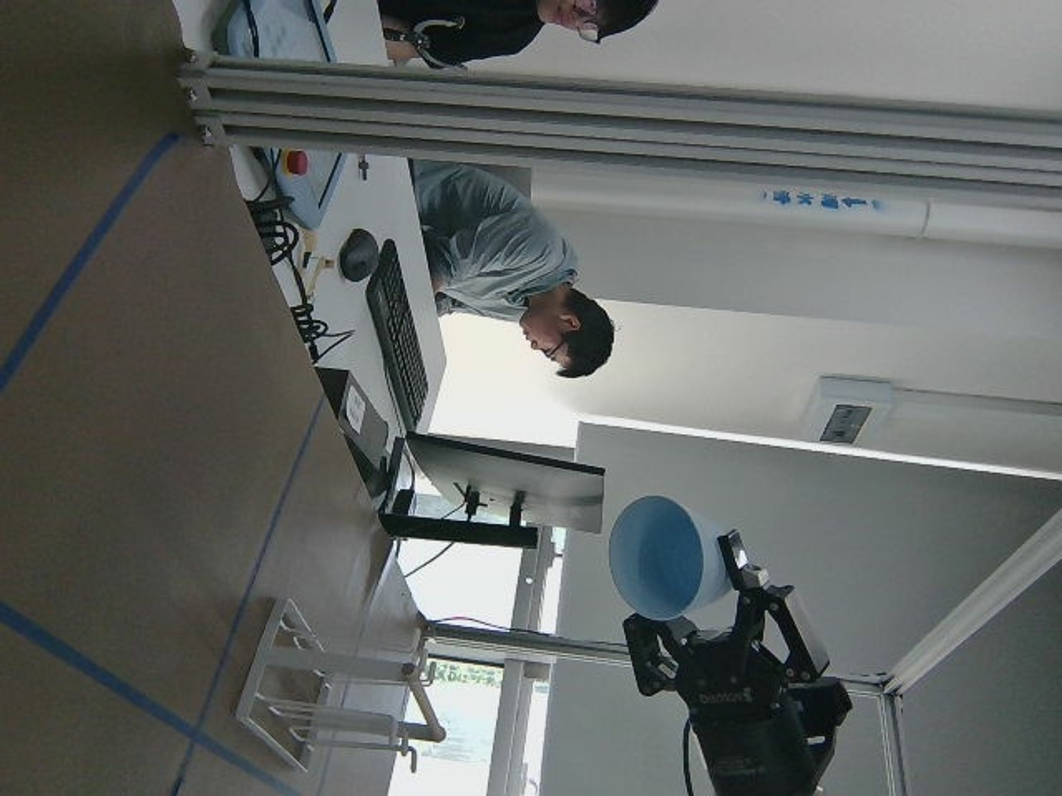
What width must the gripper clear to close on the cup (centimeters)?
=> 8.5 centimeters
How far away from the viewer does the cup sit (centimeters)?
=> 59.6 centimeters
